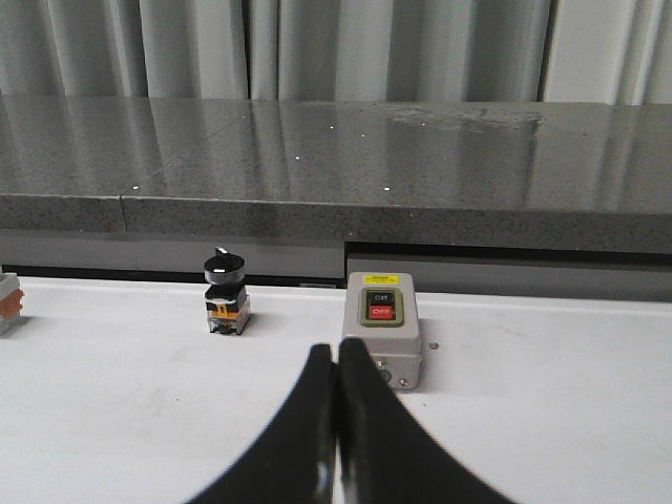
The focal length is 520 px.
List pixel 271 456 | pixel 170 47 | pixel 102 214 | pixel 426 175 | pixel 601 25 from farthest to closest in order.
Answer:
pixel 170 47 → pixel 601 25 → pixel 426 175 → pixel 102 214 → pixel 271 456

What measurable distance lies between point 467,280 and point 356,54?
69.3 centimetres

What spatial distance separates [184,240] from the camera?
534mm

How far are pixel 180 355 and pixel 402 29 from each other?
32.78 inches

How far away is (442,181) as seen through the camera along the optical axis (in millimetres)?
558

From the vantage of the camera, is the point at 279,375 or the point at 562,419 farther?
the point at 279,375

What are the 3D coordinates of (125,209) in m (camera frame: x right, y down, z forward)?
(-0.204, -0.030, 0.512)

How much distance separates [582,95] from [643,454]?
2.755 ft

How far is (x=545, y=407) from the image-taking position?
14.82 inches

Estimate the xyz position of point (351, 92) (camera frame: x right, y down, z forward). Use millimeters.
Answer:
(40, -312, 1102)

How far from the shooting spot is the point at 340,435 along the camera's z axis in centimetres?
9.0

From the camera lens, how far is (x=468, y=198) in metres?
0.50

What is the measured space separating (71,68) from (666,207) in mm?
1112

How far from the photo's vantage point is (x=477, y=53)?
3.365 ft

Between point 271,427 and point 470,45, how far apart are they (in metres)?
1.05

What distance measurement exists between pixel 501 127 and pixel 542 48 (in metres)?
0.30

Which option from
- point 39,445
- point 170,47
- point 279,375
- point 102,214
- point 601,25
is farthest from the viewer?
point 170,47

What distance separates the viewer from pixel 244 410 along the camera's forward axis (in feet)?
1.23

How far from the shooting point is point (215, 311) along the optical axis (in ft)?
1.47

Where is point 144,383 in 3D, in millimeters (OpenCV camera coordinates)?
(-145, 111, 401)

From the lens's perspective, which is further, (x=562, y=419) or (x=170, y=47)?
(x=170, y=47)

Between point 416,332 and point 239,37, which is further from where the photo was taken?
point 239,37

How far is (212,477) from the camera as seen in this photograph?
323 millimetres
